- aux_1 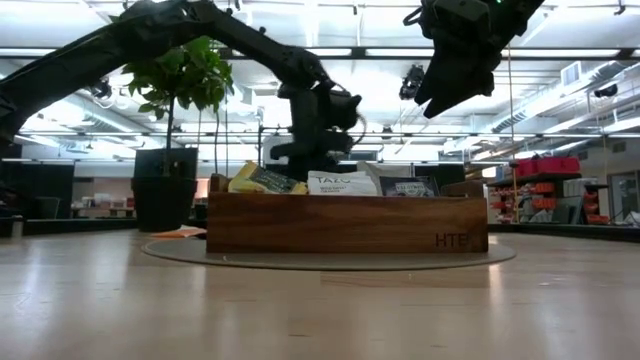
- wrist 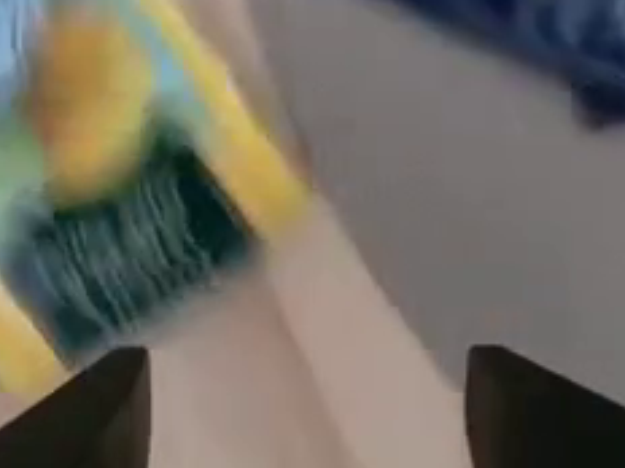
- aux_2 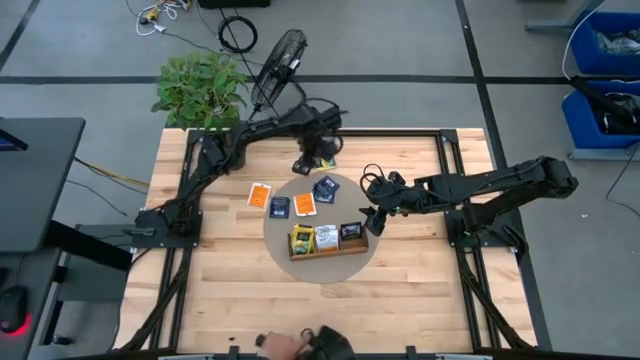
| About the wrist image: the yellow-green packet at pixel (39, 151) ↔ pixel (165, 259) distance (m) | 0.029 |
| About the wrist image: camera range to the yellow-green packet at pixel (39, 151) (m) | 0.147 |
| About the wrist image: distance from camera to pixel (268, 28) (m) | 0.148 |
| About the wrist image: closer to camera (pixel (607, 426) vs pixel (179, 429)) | pixel (607, 426) |
